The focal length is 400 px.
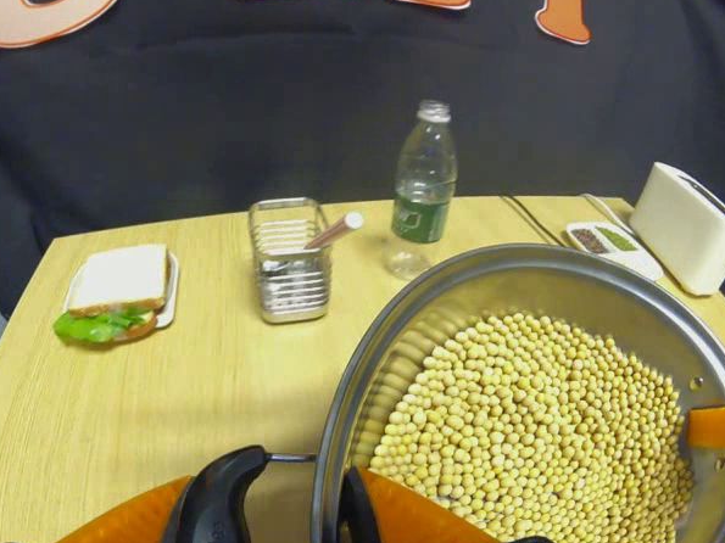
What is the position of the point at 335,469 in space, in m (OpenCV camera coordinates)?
(-0.005, 0.074, 0.115)

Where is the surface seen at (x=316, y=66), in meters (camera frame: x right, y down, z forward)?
(-0.041, -0.292, 0.426)

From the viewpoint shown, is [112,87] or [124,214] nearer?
[112,87]

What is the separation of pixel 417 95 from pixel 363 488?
1.718ft

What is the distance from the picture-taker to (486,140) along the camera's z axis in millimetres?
578

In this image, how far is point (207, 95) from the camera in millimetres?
424

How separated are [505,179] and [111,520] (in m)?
0.728

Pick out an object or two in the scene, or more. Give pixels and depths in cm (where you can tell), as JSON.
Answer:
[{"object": "pot", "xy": [533, 421], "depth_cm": 19.8}, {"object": "wire basket", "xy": [288, 259]}, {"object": "white toaster", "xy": [689, 228]}, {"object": "sandwich", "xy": [118, 291]}, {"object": "clear water bottle", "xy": [424, 184]}]

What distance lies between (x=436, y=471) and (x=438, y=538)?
0.095 meters

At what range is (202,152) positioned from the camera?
498mm

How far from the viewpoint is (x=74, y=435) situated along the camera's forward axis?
0.741 ft

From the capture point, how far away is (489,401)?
204 mm

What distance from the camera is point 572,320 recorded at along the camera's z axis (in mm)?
242

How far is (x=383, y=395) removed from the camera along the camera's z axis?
184mm

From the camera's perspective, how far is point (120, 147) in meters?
0.448

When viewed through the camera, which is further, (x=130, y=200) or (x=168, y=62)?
(x=130, y=200)

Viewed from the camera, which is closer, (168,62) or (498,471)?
(498,471)

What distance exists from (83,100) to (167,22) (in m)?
0.168
